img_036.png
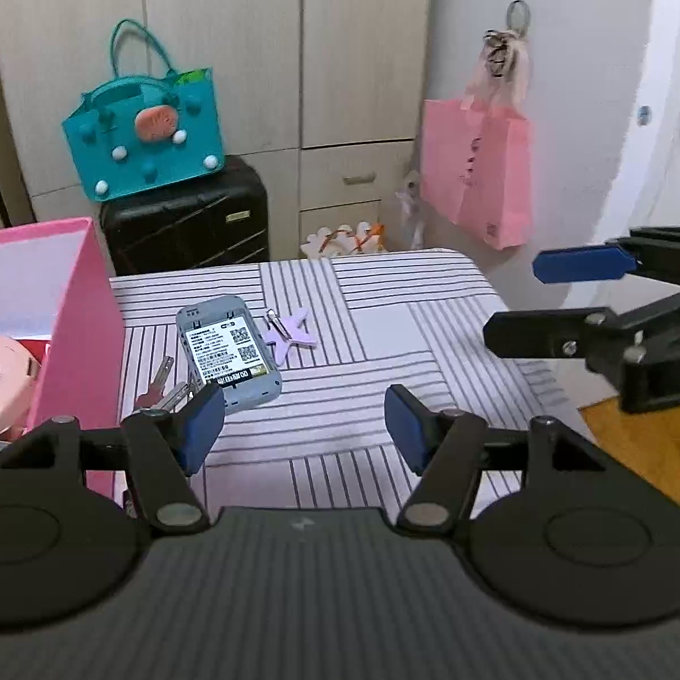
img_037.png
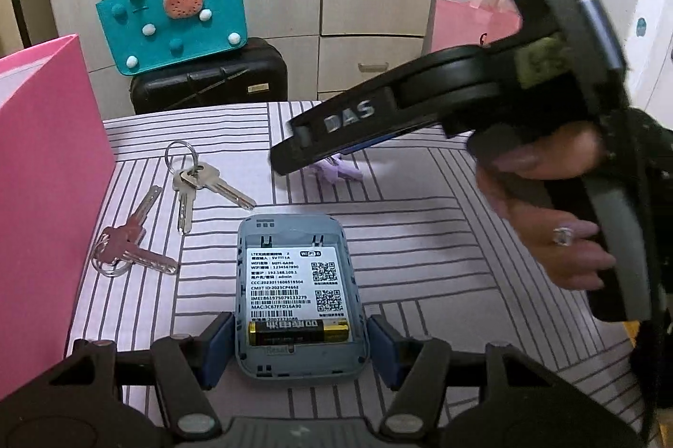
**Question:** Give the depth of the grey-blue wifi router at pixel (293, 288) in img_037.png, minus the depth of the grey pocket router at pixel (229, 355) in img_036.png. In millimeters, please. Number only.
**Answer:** -146

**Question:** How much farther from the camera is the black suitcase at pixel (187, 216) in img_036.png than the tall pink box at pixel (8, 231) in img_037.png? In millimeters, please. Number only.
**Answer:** 698

